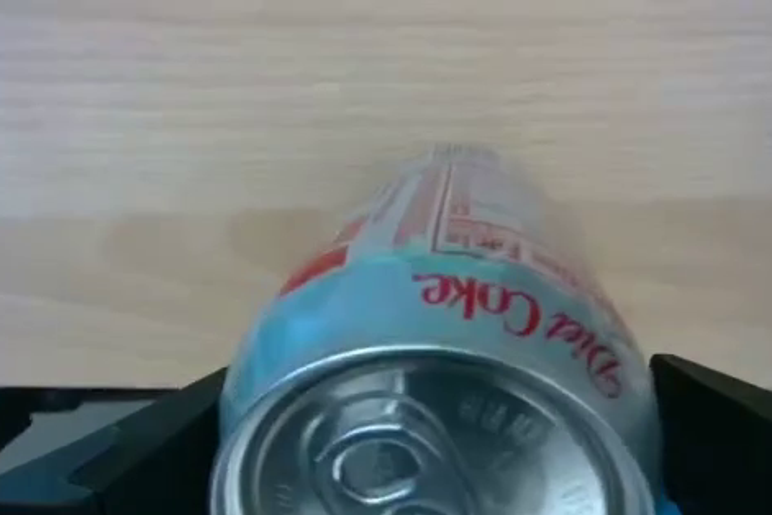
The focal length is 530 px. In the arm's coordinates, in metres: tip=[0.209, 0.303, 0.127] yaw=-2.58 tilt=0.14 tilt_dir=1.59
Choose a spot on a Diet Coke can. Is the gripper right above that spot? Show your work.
Diet Coke can: pixel (425, 410)
Where the gripper would land: (474, 387)
Error right in the picture ≈ -0.008 m
Error up in the picture ≈ 0.021 m, after correcting for the viewing angle (in raw pixels, the point is below the landing spot)
Picture right, in the arm's axes = (cos(yaw), sin(yaw)) = (cos(-2.58), sin(-2.58)) = (-0.846, -0.533)
Picture up, in the arm's axes = (-sin(yaw), cos(yaw)) = (0.533, -0.846)
Move = error right × picture right + error up × picture up = -0.008 × (-0.846, -0.533) + 0.021 × (0.533, -0.846) = (0.018, -0.014) m
Target = tip + move = (0.209, 0.303) + (0.018, -0.014) = (0.227, 0.289) m
Length of the move = √(0.018² + (-0.014)²) = 0.023 m
Lined up (within 0.02 m)? 0.023 ≥ 0.02, so no
